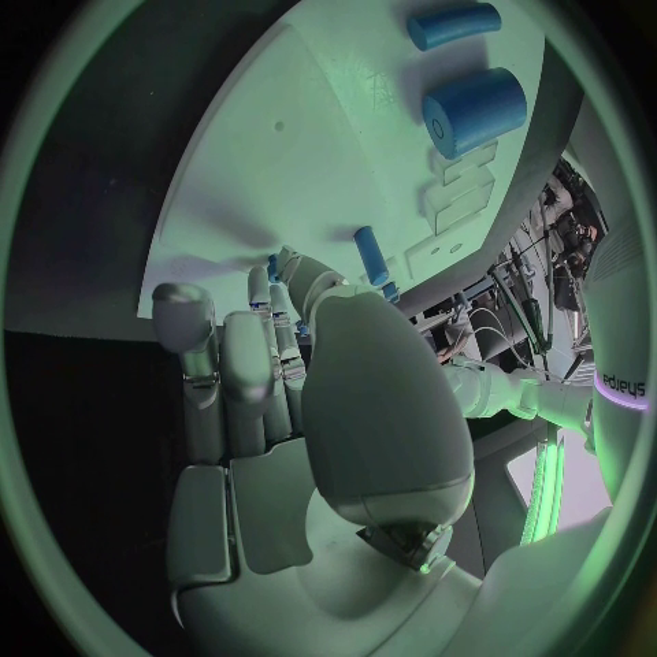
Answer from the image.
Pick the farther one: the point at (479, 234) or the point at (210, 195).
1: the point at (210, 195) 2: the point at (479, 234)
2: the point at (479, 234)
How much further from the camera does the point at (379, 237) appear to be than the point at (286, 133)?
1: 20.1 cm 2: 10.3 cm
2: 10.3 cm
Along the viewing direction, how far away is the point at (414, 166)?
1: 20.2 cm 2: 10.6 cm
2: 10.6 cm
If I'm looking through this camera, how far away is the point at (290, 156)?
1: 8.4 cm 2: 17.9 cm
1: 8.4 cm
